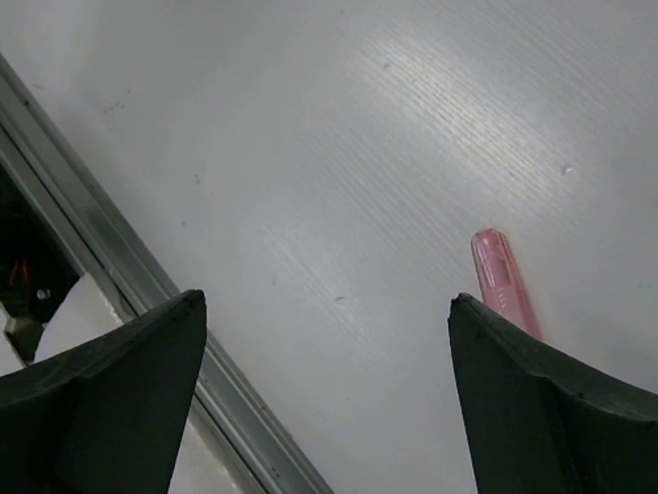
| measured depth of the spot at <341, 323> | 38.3 cm |
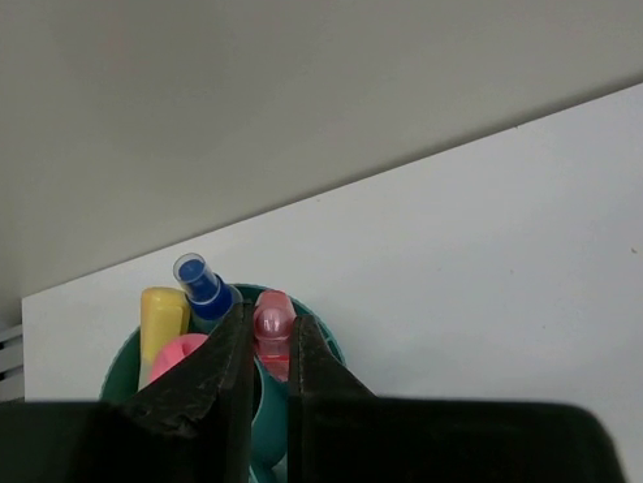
| measured depth of the spot at <605, 154> | 44.5 cm |
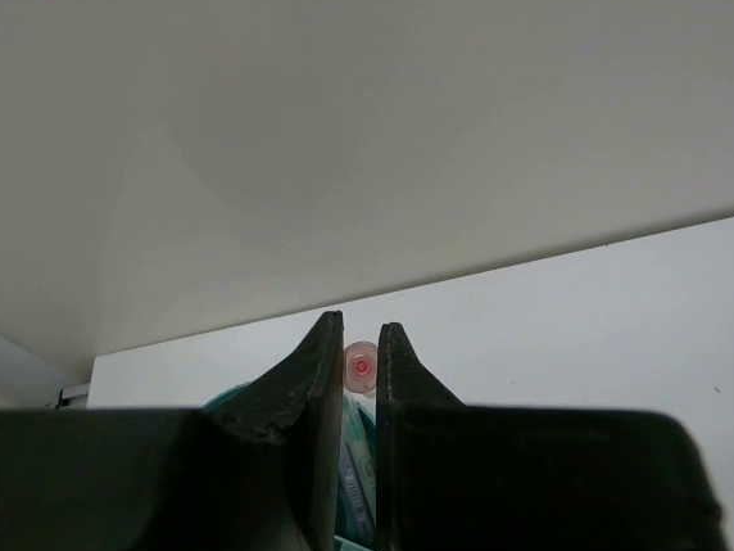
| measured depth of the spot at <63, 216> | 32.6 cm |
